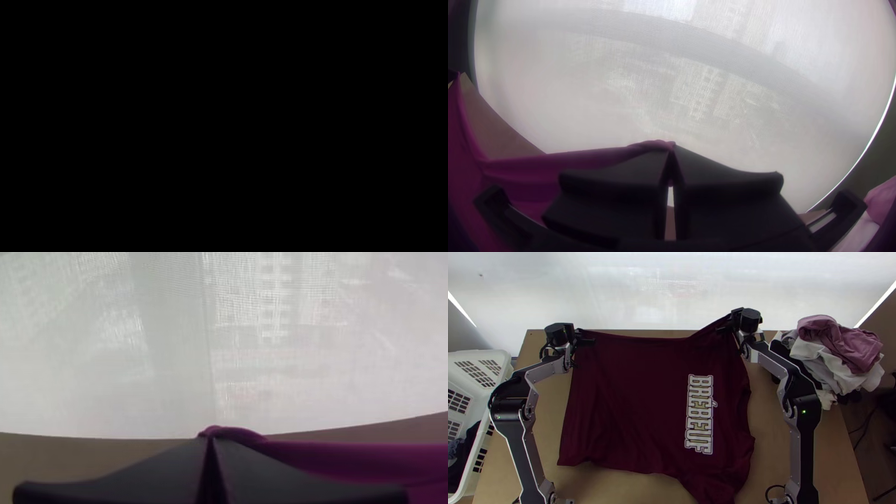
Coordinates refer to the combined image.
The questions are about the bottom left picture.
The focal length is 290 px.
Is the gap between the camera and the spot at pixel <329, 317> smaller than 17 cm?

No

Which one's nearer, the spot at pixel <407, 383> or the spot at pixel <1, 277>? Answer in a sentence.

From the camera's viewpoint, the closer of the spot at pixel <407, 383> and the spot at pixel <1, 277> is the spot at pixel <1, 277>.

Tell me the distance from the viewpoint to the spot at pixel <130, 360>. Answer in a sentence.

From where the picture was taken, the spot at pixel <130, 360> is about 37.4 cm away.

Is the spot at pixel <272, 469> nearer than 20 cm to the camera or not?

Yes

So how far away from us is the spot at pixel <60, 253> in this picture? Answer in a sentence.

The spot at pixel <60, 253> sits 29.2 cm from the camera.

